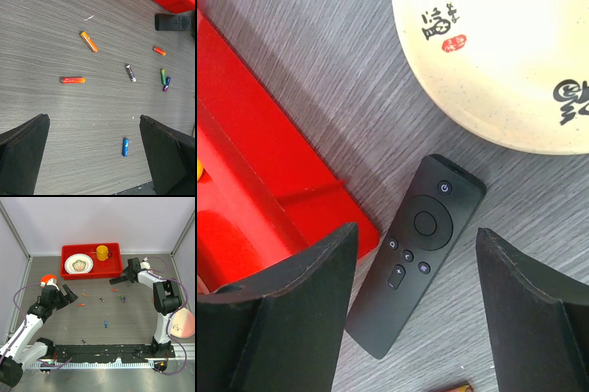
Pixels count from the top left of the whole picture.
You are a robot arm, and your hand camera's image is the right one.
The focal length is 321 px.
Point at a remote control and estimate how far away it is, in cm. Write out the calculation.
Position in the image: (417, 253)
Endpoints: (383, 241), (436, 273)
Apparent size = √((436 - 383)² + (273 - 241)²) = 62 px
Physical size ≈ 3.8 cm
Distance = focal length · physical size / apparent size = 321 · 3.8 / 62 = 19.7 cm
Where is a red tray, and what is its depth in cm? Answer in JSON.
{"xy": [240, 138], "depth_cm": 17.6}
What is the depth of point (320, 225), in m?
0.17
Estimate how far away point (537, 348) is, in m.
0.07
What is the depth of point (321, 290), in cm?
9.5
